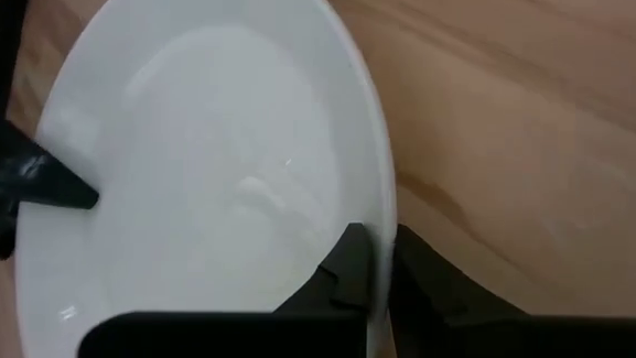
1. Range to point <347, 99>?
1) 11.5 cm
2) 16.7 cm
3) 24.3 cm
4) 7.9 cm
1
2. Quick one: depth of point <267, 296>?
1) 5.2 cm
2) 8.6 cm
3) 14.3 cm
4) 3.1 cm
3
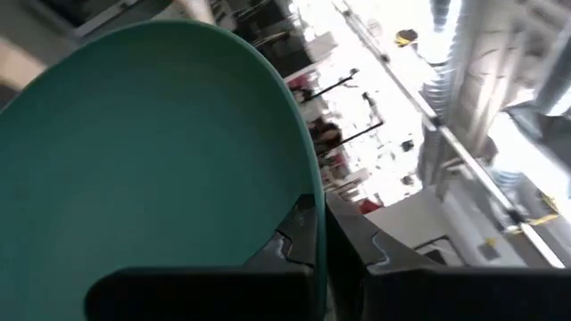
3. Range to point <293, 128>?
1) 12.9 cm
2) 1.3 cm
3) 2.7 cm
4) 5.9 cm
1
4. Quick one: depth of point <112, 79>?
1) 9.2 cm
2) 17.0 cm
2
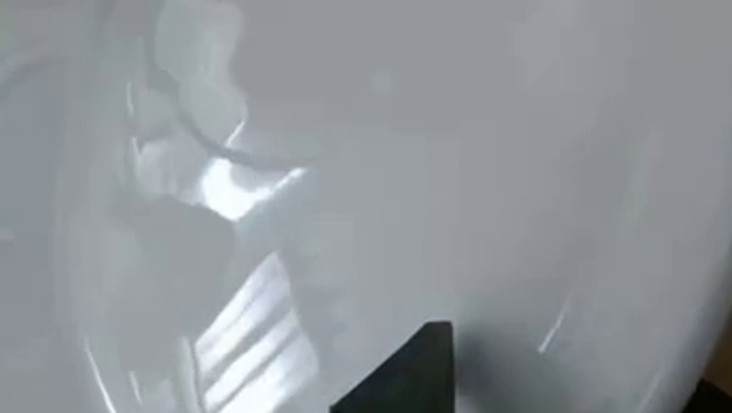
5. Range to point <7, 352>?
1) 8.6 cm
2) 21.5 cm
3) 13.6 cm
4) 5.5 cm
2
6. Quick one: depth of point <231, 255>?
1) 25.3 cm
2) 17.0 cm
2
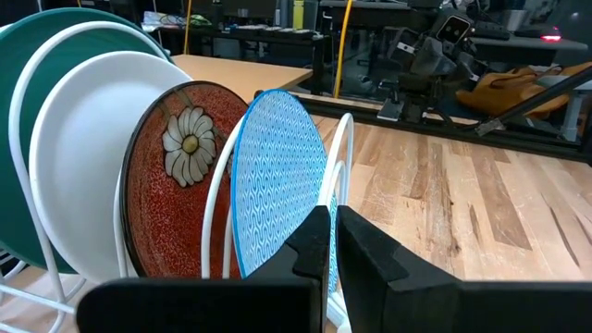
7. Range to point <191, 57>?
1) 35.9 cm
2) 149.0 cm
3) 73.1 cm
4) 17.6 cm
2
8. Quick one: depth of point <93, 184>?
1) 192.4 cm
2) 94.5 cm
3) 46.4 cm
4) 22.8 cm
4
